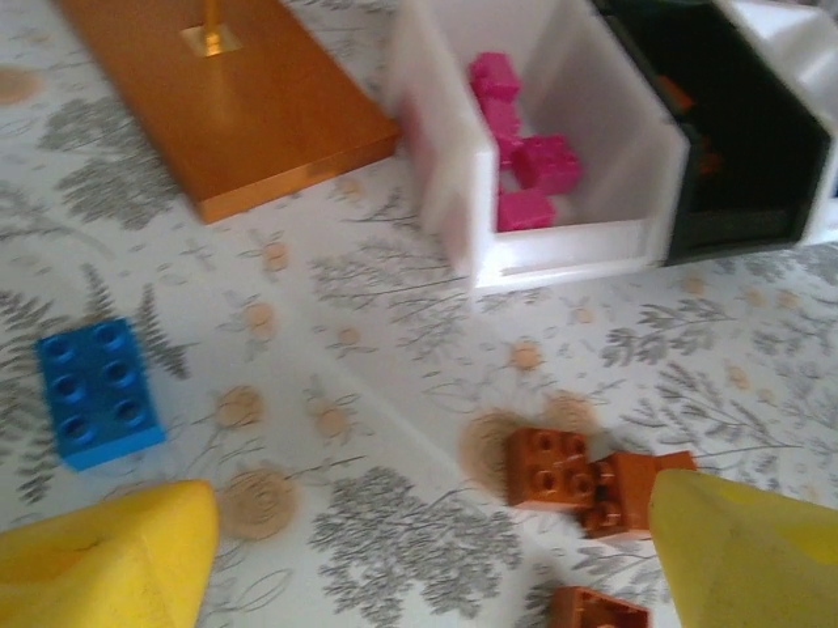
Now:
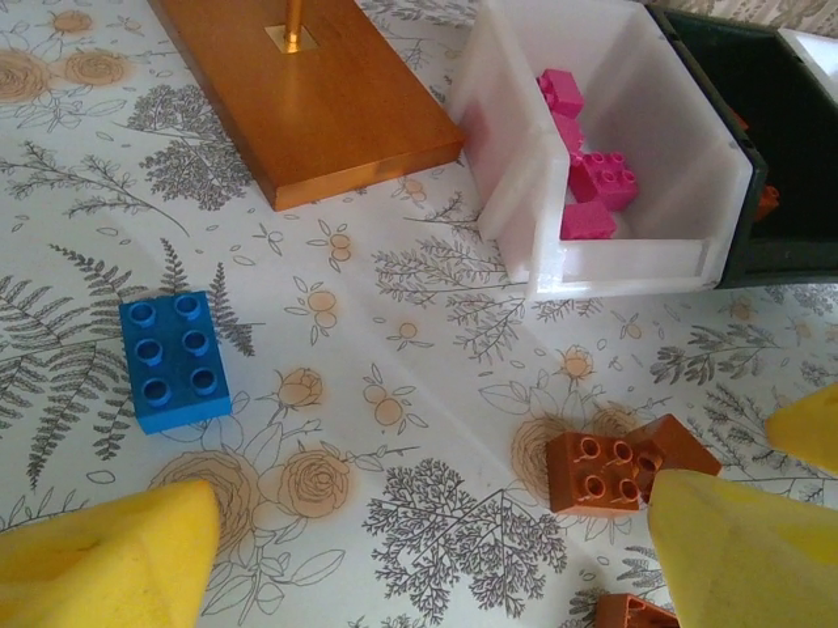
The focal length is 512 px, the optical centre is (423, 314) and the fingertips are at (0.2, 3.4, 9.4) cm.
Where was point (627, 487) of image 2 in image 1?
[582, 479]
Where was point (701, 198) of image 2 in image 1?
[640, 176]
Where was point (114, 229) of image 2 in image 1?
[31, 258]
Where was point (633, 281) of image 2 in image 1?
[576, 267]
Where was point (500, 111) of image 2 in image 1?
[428, 102]
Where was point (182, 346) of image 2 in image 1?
[104, 379]
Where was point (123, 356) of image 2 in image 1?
[47, 392]
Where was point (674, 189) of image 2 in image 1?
[615, 168]
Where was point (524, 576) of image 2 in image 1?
[478, 576]
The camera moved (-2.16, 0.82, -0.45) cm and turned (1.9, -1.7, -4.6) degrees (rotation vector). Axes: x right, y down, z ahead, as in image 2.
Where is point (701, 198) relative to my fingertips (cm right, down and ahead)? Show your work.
Match in image 1: (640, 176)
Lens distortion: small
Without the rotation = (640, 176) rotated by (-1.9, 1.7, 4.6) degrees = (666, 211)
Parallax in x = 666 - 701 = -35 px
Pixels from centre = 666 - 423 = 243 px
Depth = (focal length · move right - pixels from centre · move ahead) / parallax = (512 · (-2.16) - 243 · (-0.45)) / (-35) = (-1105.92 - (-109.35)) / (-35) = -996.57 / (-35) = 28.5 cm
Right of the camera ≈ 15.6 cm
Down from the camera ≈ -6.6 cm
Offset = (right, down, depth) - fingertips = (15.6, -6.6, 28.5) - (0.2, 3.4, 9.4) = (15.4, -10.0, 19.1) cm
Would closing now pinch that exact spot? no
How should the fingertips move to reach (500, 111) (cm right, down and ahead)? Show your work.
Match in image 1: (428, 102)
Lens distortion: small
Without the rotation = (428, 102) rotated by (-1.9, 1.7, 4.6) degrees = (459, 123)
Parallax in x = 459 - 500 = -41 px
Pixels from centre = 459 - 423 = 36 px
Depth = (focal length · move right - pixels from centre · move ahead) / parallax = (512 · (-2.16) - 36 · (-0.45)) / (-41) = (-1105.92 - (-16.2)) / (-41) = -1089.72 / (-41) = 26.6 cm
Right of the camera = (x - centre x) · depth / focal length = (500 - 423) · 26.6 / 512 = 4.0 cm
Down from the camera = (y - centre y) · depth / focal length = (111 - 314) · 26.6 / 512 = -10.5 cm
Offset = (right, down, depth) - fingertips = (4.0, -10.5, 26.6) - (0.2, 3.4, 9.4) = (3.8, -13.9, 17.2) cm
Would closing now pinch that exact spot? no
